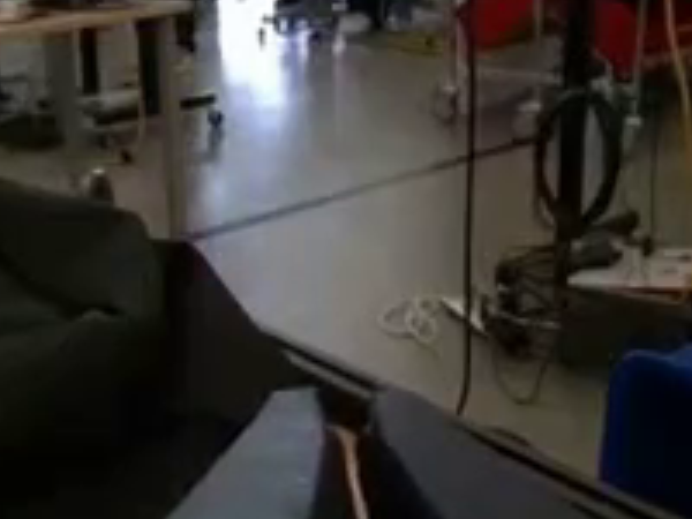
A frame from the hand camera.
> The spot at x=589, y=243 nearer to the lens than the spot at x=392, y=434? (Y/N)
N
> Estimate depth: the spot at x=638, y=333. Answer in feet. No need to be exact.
Its depth is about 9 feet.
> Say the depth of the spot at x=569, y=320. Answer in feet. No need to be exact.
Estimated at 9 feet.
